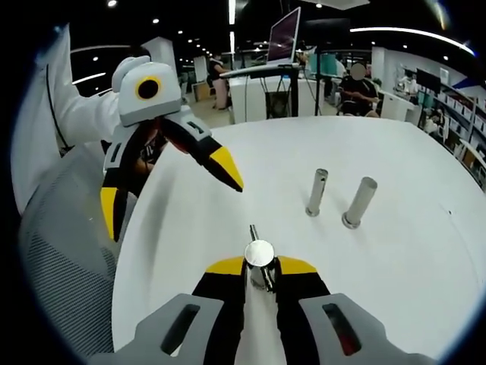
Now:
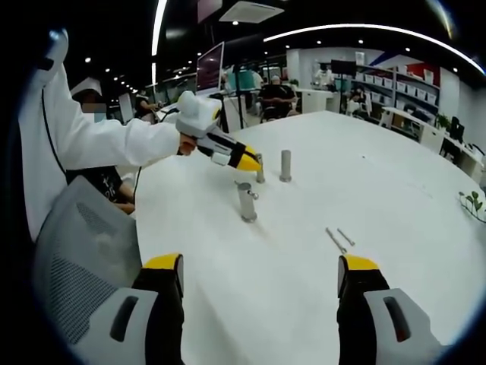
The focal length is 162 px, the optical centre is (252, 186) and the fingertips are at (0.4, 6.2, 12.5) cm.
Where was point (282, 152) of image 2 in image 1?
[362, 179]
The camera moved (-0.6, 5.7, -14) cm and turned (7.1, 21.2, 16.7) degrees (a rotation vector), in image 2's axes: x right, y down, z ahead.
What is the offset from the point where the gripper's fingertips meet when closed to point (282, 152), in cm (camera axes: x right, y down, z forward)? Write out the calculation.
In image 1: (362, 179)
Lens distortion: large, but it has little effect on this depth
Corrected for the turn = (362, 179) rotated by (-7.1, -21.2, -16.7) degrees = (287, 180)
Parallax in y = 180 - 152 = 28 px
Pixels from centre = 180 - 186 = -6 px
Depth = (focal length × move down - pixels from centre × move ahead) / parallax = (162 × 5.7 - (-6) × (-14)) / 28 = (923.4 - 84) / 28 = 839.4 / 28 = 30.0 cm
Right of the camera ≈ 5.7 cm
Down from the camera ≈ -6.5 cm
Offset = (right, down, depth) - fingertips = (5.7, -6.5, 30.0) - (0.4, 6.2, 12.5) = (5.3, -12.7, 17.5) cm
If I closed now, would that point be between the fingertips? no
